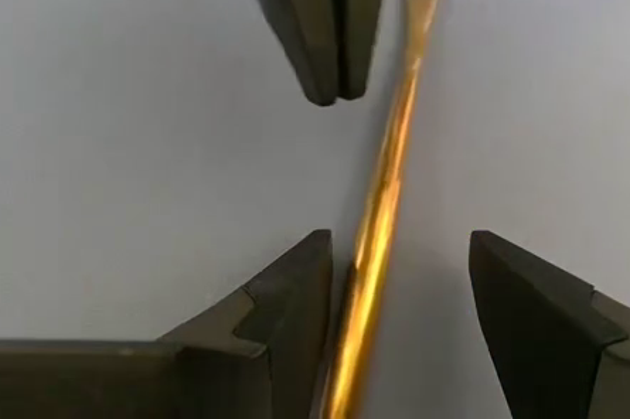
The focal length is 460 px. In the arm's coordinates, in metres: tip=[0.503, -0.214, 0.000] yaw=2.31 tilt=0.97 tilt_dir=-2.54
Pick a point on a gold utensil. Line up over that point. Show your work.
Gold utensil: pixel (390, 179)
Going straight down, the gripper lands at: (397, 251)
Offset right in the picture ≈ -0.002 m
Offset up in the picture ≈ 0.019 m
Picture right, in the arm's axes = (cos(yaw), sin(yaw)) = (cos(2.31), sin(2.31)) = (-0.674, 0.739)
Picture up, in the arm's axes = (-sin(yaw), cos(yaw)) = (-0.739, -0.674)
Move = offset right × picture right + offset up × picture up = -0.002 × (-0.674, 0.739) + 0.019 × (-0.739, -0.674) = (-0.013, -0.014) m
New position = tip + move = (0.503, -0.214) + (-0.013, -0.014) = (0.490, -0.228) m
Length of the move = √((-0.013)² + (-0.014)²) = 0.019 m
Lined up already (within 0.02 m)? 0.019 < 0.02, so yes
